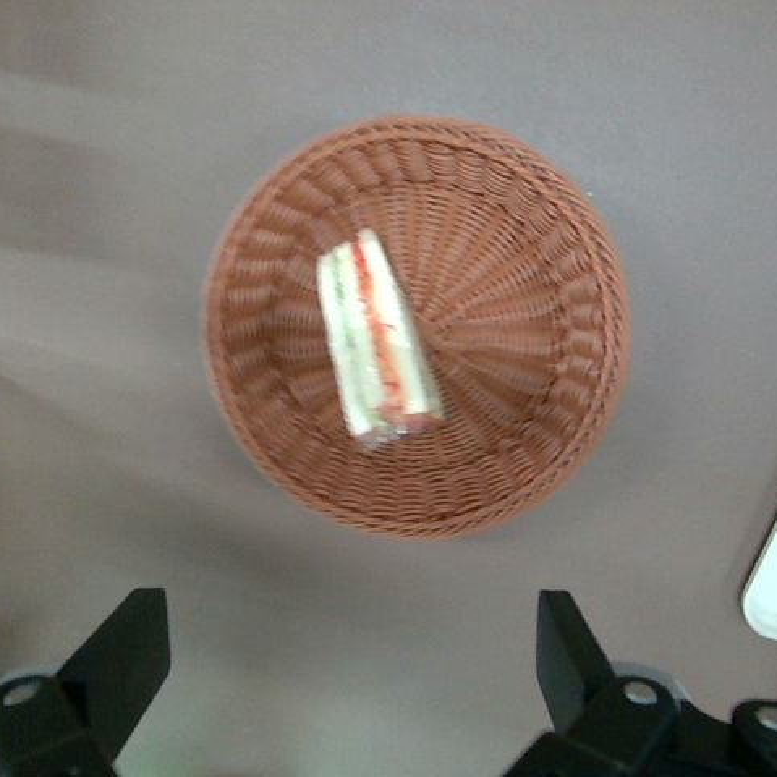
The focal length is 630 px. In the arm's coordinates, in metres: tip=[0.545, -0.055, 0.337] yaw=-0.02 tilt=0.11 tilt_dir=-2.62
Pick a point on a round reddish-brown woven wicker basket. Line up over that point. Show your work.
Round reddish-brown woven wicker basket: pixel (530, 243)
Where the gripper would land: (415, 405)
Offset right in the image ≈ 0.075 m
Offset up in the image ≈ 0.094 m
Image right, in the arm's axes = (cos(yaw), sin(yaw)) = (cos(-0.02), sin(-0.02)) = (1.000, -0.020)
Image up, in the arm's axes = (-sin(yaw), cos(yaw)) = (0.020, 1.000)
Move = offset right × image right + offset up × image up = 0.075 × (1.000, -0.020) + 0.094 × (0.020, 1.000) = (0.077, 0.092) m
Target = tip + move = (0.545, -0.055) + (0.077, 0.092) = (0.622, 0.037) m
Length of the move = √(0.077² + 0.092²) = 0.120 m
Lined up already (within 0.02 m)? 0.120 ≥ 0.02, so no
